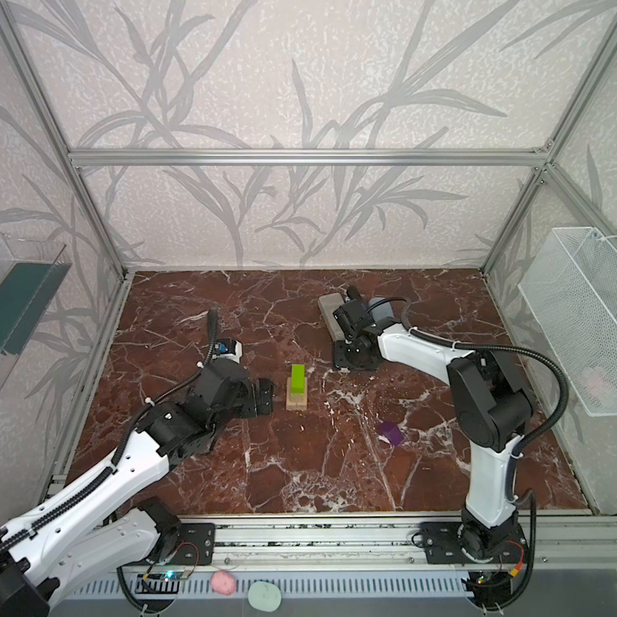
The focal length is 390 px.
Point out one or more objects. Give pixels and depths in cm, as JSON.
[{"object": "purple block", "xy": [390, 429], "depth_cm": 88.9}]
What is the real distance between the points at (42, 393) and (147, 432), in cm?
53.4
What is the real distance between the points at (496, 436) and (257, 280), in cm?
83.4
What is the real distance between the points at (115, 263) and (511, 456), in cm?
116.6
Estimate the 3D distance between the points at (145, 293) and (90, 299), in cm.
15.2
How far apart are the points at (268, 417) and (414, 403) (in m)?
0.359
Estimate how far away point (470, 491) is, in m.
0.655
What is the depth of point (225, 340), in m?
0.699
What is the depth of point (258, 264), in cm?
127.2
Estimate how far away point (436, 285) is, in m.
1.210
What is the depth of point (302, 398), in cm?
91.6
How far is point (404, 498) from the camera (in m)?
0.809
